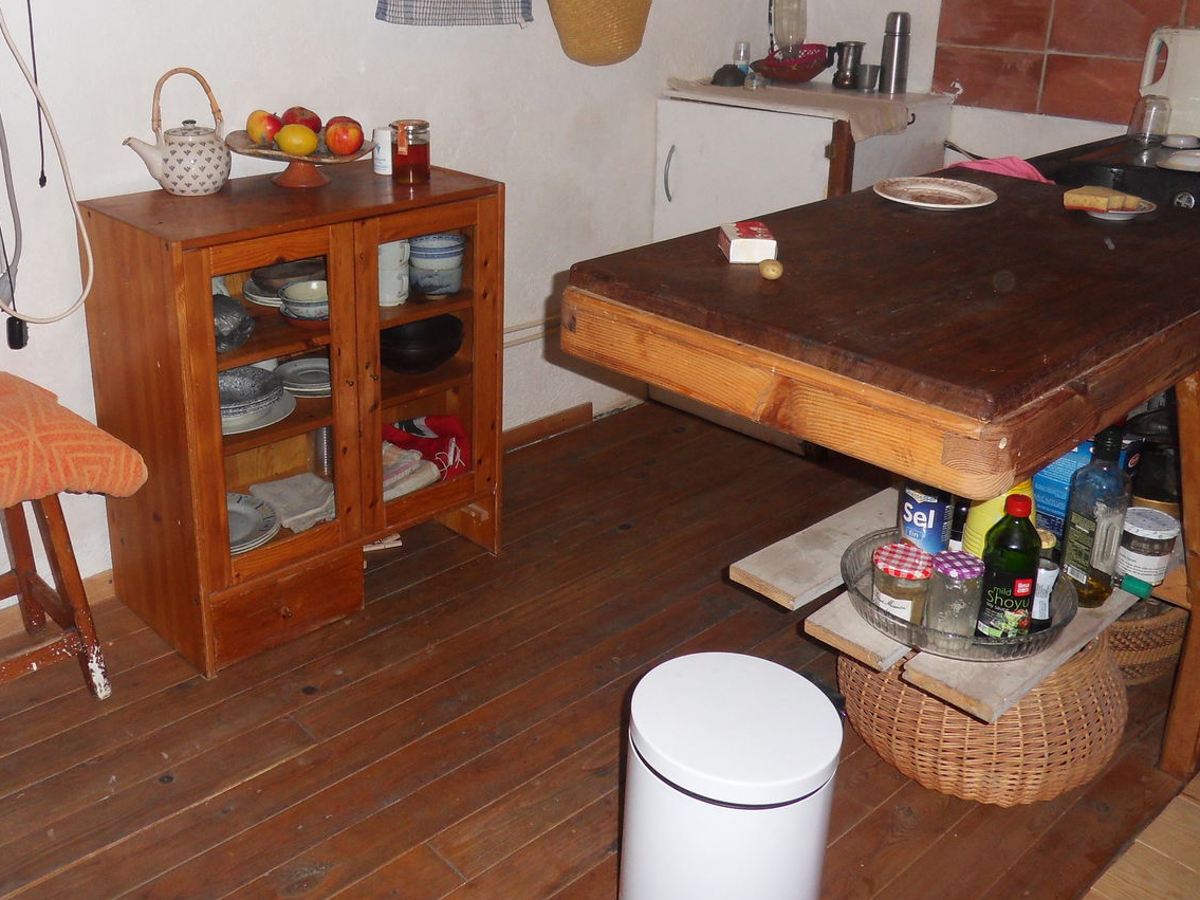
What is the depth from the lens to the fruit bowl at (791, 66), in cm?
338.4
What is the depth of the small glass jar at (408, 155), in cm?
228.3
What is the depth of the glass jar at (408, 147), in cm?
228.3
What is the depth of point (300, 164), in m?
2.204
